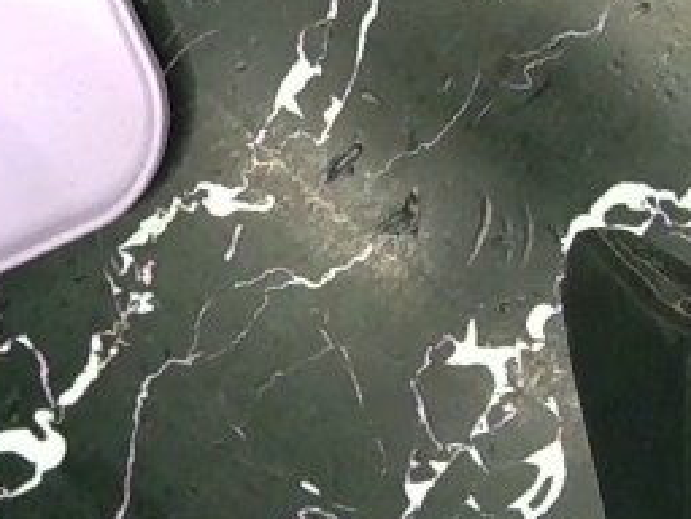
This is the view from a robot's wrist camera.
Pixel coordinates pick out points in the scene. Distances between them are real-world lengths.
The Euclidean distance from the spot at pixel 238,387 to the spot at pixel 114,341 measures 3.9 cm.
Between the spot at pixel 49,374 and the spot at pixel 587,355, the one lying at greater depth is the spot at pixel 49,374.
Between the spot at pixel 627,482 and the spot at pixel 462,247, the one more in the foreground is the spot at pixel 627,482.
The distance from the camera to the spot at pixel 114,341 is 31.6 cm.
Measured from the camera, the spot at pixel 41,101 is 29.8 cm away.
In the real scene, the spot at pixel 462,247 and the spot at pixel 49,374 are separated by 13.0 cm, point to point.
The camera is separated from the spot at pixel 238,387 by 31.2 cm.
